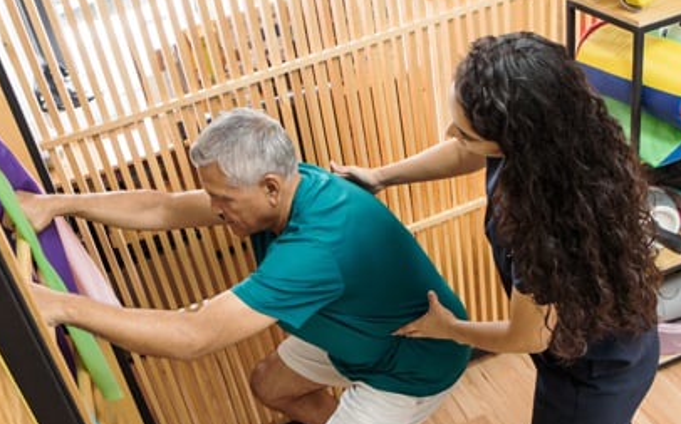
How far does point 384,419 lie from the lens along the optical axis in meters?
2.07

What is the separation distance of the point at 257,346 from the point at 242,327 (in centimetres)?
89

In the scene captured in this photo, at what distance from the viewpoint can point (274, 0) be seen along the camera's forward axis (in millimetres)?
2167

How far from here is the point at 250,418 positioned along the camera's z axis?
2684 millimetres

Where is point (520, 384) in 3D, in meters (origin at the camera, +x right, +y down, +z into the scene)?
(0.63, 0.60, 2.80)

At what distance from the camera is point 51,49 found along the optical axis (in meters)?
1.98

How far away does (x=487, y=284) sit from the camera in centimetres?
283

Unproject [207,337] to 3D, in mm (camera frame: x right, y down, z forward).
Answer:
(-272, 258, 1638)

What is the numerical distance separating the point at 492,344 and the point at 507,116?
1.63ft

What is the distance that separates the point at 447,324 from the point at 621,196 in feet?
1.62

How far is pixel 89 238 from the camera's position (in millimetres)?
2153

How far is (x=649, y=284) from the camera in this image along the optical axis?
1631 millimetres

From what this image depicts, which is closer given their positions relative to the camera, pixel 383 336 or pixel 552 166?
pixel 552 166

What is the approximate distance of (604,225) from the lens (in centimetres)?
153

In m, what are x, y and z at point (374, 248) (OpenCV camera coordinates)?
(0.08, 0.09, 1.89)

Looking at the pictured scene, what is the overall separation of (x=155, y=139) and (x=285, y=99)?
14.7 inches

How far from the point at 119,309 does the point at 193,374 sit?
1.08m

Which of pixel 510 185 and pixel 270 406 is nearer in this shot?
pixel 510 185

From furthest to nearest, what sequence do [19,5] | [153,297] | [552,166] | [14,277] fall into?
[153,297] > [19,5] > [552,166] > [14,277]

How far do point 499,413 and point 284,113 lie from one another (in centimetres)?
125

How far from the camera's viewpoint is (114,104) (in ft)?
6.87

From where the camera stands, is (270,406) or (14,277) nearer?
(14,277)

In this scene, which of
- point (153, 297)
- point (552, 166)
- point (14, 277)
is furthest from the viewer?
point (153, 297)
